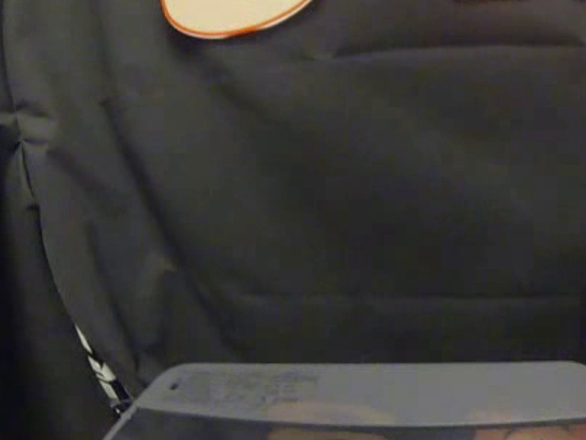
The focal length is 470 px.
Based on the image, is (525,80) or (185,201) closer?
(525,80)

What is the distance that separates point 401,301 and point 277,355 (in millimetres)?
174

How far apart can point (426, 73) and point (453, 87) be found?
0.030 metres

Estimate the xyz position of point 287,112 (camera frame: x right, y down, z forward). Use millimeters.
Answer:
(-10, -124, 461)

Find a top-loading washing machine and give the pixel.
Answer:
(366, 395)

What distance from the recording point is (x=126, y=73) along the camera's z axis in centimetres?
52.4

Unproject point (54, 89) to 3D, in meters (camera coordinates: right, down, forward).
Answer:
(-0.353, -0.217, 0.575)

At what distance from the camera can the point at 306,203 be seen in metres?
0.477

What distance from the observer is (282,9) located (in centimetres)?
43.5

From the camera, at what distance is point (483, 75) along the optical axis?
0.386m

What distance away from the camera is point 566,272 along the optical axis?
400mm

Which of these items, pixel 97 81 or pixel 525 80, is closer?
pixel 525 80

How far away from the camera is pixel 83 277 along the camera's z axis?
627 millimetres

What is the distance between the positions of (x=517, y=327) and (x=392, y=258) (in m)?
0.157

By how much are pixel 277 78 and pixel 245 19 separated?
0.088 meters

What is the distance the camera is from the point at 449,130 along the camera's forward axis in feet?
1.347

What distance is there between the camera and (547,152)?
38.3 cm
